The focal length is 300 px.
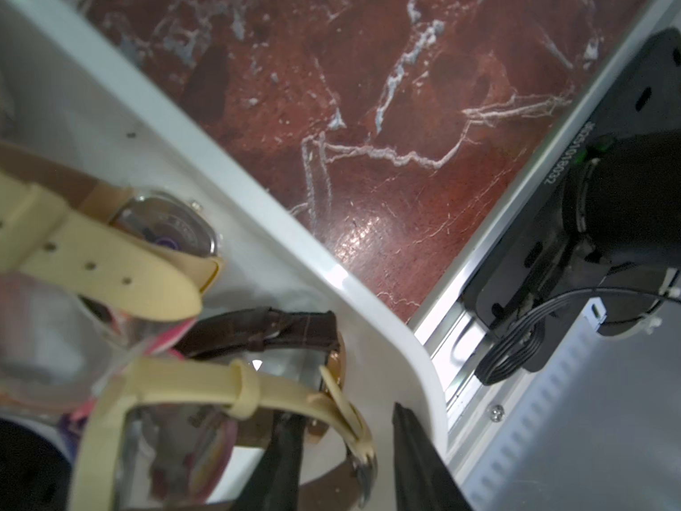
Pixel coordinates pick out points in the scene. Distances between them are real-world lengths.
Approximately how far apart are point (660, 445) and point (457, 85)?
315mm

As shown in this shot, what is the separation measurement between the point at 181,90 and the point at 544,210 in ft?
0.59

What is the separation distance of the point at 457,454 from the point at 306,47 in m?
0.21

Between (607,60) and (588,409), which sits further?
(588,409)

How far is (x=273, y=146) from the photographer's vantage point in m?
0.12

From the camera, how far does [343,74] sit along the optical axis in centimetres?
12.8

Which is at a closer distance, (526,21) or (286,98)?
(286,98)

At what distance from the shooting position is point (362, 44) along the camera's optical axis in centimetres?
12.8

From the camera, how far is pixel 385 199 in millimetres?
142

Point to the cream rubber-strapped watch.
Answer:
(198,379)

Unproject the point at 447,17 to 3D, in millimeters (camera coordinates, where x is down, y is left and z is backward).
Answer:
(-104, -50, -137)

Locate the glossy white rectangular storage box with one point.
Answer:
(254, 236)

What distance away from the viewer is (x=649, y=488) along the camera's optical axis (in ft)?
0.79

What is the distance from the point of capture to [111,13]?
10.2cm

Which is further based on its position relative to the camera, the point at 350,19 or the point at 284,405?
the point at 350,19

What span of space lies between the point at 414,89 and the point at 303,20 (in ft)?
0.18

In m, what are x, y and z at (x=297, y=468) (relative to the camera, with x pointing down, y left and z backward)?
(0.053, 0.011, -0.081)

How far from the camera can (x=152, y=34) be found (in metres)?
0.11

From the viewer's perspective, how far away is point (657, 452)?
0.24 metres
